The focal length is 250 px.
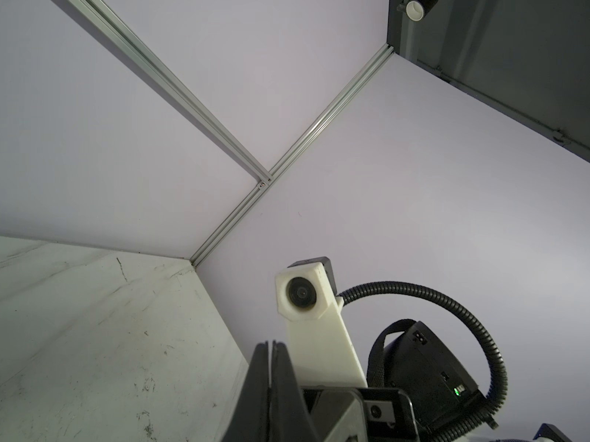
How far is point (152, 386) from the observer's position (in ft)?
1.416

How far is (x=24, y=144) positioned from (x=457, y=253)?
923 millimetres

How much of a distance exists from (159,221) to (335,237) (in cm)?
51.2

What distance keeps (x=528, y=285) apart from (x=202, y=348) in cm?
78.7

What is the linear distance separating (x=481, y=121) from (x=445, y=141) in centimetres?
9.8

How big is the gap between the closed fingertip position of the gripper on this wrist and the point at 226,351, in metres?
0.660

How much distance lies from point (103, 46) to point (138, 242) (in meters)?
0.455

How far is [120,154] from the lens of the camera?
0.462m

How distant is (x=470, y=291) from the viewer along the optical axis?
2.176 ft

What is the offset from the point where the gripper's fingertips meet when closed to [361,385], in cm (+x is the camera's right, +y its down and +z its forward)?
(5.2, 5.0, 7.2)

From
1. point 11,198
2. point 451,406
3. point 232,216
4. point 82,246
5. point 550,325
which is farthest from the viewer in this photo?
point 232,216

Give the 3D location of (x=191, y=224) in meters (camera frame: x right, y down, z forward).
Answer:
(-0.331, 0.011, 0.760)

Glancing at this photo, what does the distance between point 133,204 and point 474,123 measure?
0.918 meters

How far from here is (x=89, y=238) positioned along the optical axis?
0.533 meters

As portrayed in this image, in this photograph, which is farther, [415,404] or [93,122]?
[93,122]

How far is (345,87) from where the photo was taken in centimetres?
82.3

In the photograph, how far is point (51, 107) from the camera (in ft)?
1.131

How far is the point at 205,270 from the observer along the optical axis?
2.873 ft

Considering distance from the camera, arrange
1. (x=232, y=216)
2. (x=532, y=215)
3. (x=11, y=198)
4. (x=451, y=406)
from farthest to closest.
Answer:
(x=232, y=216), (x=532, y=215), (x=11, y=198), (x=451, y=406)

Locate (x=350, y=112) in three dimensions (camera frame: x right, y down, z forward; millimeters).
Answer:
(178, -337, 838)

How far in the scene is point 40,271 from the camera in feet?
1.319

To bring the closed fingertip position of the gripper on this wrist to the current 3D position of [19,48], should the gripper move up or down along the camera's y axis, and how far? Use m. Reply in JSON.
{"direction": "up", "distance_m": 0.258}

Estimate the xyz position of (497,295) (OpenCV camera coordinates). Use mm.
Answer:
(481, 166, 648)

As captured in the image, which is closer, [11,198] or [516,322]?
[11,198]

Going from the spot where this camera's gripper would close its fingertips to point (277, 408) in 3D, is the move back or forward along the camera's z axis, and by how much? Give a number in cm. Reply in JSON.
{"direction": "back", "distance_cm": 2.8}

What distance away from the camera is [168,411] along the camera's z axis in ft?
1.391

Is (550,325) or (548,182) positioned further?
(548,182)
